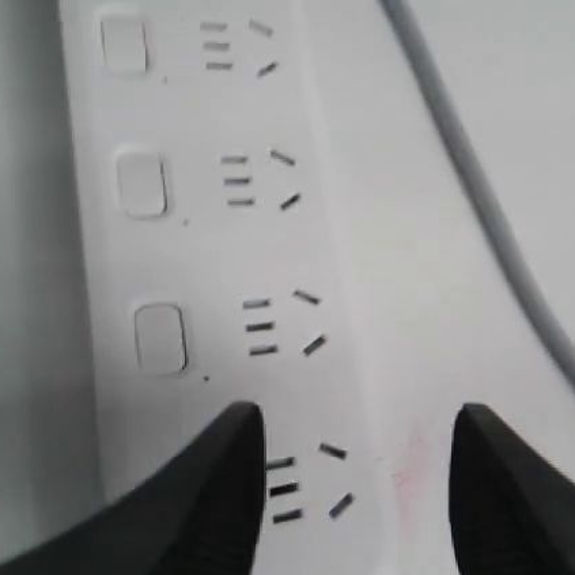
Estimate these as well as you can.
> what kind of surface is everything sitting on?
it's a plain whitish surface with a faint pink smudge on it.
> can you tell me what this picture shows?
a white power strip with sockets and square buttons lies on a pale surface next to a grey cable, with two dark gripper fingers at the bottom.
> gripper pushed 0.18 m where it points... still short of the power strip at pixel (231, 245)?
Nope
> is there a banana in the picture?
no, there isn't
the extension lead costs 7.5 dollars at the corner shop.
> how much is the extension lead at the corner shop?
it costs 7.5 dollars.
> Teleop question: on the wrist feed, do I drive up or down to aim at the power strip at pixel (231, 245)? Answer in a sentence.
Go up to aim at the power strip at pixel (231, 245).
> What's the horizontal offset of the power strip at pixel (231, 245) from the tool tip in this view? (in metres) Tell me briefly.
Estimate: 0.034 m left.
